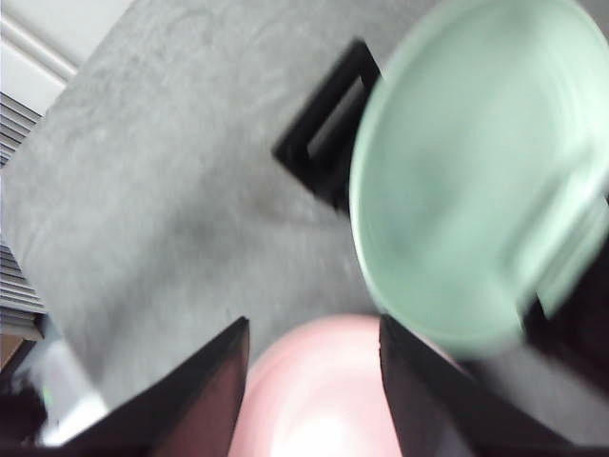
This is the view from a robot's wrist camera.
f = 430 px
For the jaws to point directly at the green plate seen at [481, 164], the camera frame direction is up.
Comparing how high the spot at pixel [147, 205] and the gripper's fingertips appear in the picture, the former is higher.
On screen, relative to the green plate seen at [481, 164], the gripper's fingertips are lower.
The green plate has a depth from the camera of 10.7 in.
